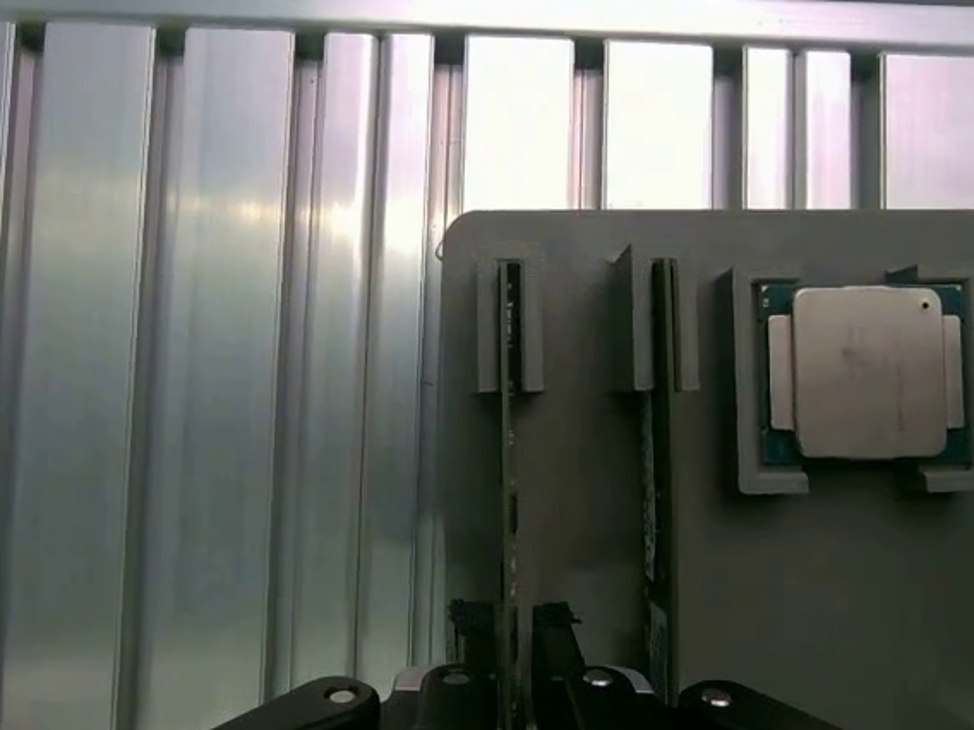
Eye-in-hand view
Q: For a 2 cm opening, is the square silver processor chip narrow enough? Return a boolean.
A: false
